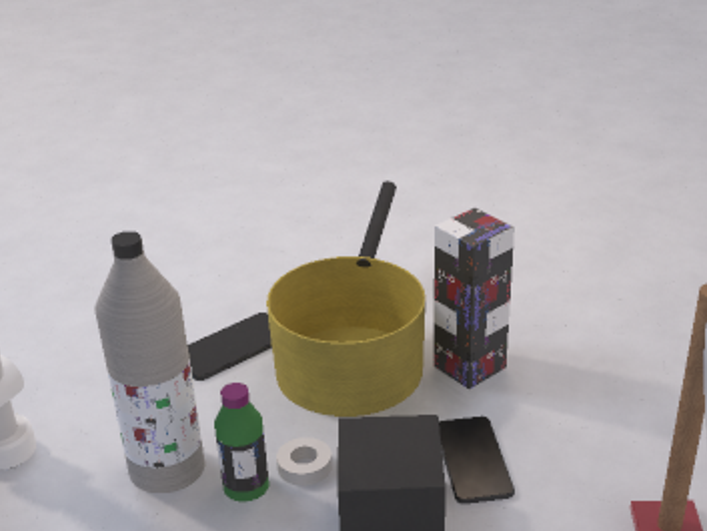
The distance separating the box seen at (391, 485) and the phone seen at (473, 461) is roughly 0.19 m.
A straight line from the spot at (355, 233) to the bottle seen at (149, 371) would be 0.64 m long.
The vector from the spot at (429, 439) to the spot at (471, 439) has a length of 0.15 m.
